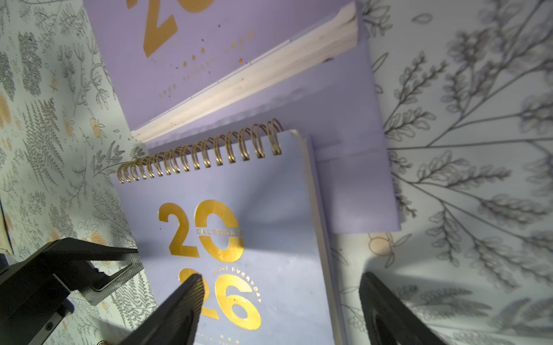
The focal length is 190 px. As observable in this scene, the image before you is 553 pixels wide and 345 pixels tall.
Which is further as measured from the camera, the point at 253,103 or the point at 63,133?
the point at 63,133

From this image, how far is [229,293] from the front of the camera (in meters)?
0.12

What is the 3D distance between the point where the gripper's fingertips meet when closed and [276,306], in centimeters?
2.0

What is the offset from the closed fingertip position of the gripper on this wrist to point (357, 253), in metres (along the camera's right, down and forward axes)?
(0.038, -0.014, 0.001)

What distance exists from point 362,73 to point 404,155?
0.04 metres

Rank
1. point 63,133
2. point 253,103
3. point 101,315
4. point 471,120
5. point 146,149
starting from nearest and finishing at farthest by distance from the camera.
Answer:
point 471,120 < point 253,103 < point 146,149 < point 63,133 < point 101,315

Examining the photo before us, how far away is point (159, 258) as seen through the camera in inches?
5.83

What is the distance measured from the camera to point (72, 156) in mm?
215

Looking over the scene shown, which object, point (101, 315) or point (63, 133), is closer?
point (63, 133)

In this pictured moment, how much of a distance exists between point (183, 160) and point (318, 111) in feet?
0.26

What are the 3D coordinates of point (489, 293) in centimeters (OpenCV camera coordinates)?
(8.3, 4.4, 7.6)

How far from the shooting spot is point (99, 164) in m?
0.19

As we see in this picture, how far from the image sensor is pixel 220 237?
0.11 metres

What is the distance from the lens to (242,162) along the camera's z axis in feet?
0.31

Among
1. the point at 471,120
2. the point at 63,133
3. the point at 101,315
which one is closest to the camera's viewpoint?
the point at 471,120

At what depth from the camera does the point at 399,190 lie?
8.2 centimetres

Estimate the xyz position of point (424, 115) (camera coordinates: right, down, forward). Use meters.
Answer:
(0.055, -0.021, 0.074)

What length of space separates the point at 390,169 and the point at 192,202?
107mm

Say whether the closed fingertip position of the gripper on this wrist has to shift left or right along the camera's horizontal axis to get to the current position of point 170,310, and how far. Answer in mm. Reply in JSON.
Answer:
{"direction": "left", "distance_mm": 40}

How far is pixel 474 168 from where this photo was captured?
0.231 ft

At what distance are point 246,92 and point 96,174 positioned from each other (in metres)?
0.20

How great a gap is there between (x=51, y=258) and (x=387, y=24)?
0.29 meters

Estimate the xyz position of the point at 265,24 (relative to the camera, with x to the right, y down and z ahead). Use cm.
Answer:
(-0.6, -5.8, 8.0)

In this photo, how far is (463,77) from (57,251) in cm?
29.4

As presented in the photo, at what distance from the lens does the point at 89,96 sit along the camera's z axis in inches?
6.85

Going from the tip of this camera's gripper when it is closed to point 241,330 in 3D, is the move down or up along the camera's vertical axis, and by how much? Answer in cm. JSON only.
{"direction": "down", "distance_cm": 4.4}

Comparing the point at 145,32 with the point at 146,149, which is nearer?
the point at 145,32
